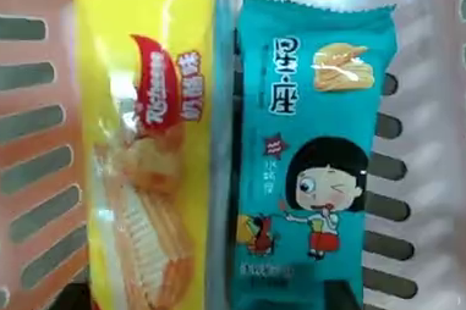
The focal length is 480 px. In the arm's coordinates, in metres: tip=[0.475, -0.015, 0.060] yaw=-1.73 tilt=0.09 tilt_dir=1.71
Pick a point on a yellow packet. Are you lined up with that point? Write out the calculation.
Yellow packet: pixel (151, 184)
Where the gripper would land: (211, 290)
Error right in the image: about -0.007 m
Error up in the image: about 0.048 m
Image right, in the arm's axes = (cos(yaw), sin(yaw)) = (cos(-1.73), sin(-1.73)) = (-0.159, -0.987)
Image up, in the arm's axes = (-sin(yaw), cos(yaw)) = (0.987, -0.159)
Move = error right * image right + error up * image up = -0.007 * (-0.159, -0.987) + 0.048 * (0.987, -0.159) = (0.048, -0.001) m
Goal = tip + move = (0.475, -0.015) + (0.048, -0.001) = (0.523, -0.016) m
Distance to move = sqrt(0.048^2 + (-0.001)^2) = 0.048 m
Lined up (within 0.02 m)? 0.048 >= 0.02, so no
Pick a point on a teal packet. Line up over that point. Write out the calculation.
Teal packet: pixel (316, 172)
Where the gripper would land: (211, 290)
Error right in the image: about 0.035 m
Error up in the image: about 0.036 m
Image right, in the arm's axes = (cos(yaw), sin(yaw)) = (cos(-1.73), sin(-1.73)) = (-0.159, -0.987)
Image up, in the arm's axes = (-sin(yaw), cos(yaw)) = (0.987, -0.159)
Move = error right * image right + error up * image up = 0.035 * (-0.159, -0.987) + 0.036 * (0.987, -0.159) = (0.030, -0.040) m
Goal = tip + move = (0.475, -0.015) + (0.030, -0.040) = (0.505, -0.055) m
Distance to move = sqrt(0.030^2 + (-0.040)^2) = 0.050 m
Lined up before the move (within 0.02 m)? 0.050 >= 0.02, so no
